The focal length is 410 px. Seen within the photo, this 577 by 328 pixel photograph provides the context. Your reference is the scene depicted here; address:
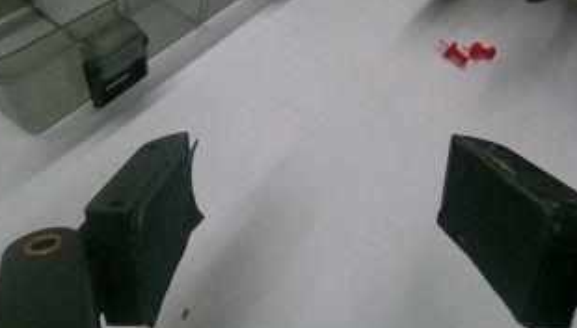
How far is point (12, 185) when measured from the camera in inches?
5.52

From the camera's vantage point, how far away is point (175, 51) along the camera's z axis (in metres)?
0.19

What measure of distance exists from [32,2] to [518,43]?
277mm

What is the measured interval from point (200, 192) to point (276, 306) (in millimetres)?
51

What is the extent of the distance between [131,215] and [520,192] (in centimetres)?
6.7

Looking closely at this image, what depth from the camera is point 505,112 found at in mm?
220

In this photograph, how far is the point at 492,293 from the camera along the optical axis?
160 millimetres

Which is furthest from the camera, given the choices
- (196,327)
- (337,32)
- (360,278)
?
(337,32)

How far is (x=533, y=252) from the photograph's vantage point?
0.07 m

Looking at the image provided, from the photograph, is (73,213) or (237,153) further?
(237,153)

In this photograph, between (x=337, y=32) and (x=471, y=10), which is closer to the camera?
(x=337, y=32)

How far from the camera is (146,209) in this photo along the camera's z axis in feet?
0.23

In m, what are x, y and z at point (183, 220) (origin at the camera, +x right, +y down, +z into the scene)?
(-0.024, 0.013, 0.090)

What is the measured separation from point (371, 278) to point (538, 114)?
14.8 centimetres

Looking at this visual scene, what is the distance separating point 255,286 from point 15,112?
0.10 m

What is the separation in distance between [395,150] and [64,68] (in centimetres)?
14.0

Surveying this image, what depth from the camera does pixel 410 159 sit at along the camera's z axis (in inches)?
7.39

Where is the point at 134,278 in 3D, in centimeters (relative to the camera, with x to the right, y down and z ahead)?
(-2.7, 2.0, 6.9)

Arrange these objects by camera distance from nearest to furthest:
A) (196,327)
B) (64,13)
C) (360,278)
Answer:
(196,327), (360,278), (64,13)

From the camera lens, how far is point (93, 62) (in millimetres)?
143

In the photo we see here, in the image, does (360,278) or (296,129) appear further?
(296,129)

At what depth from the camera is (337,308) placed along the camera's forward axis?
0.14 m

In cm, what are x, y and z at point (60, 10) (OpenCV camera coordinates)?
(-10.0, -6.8, 17.3)
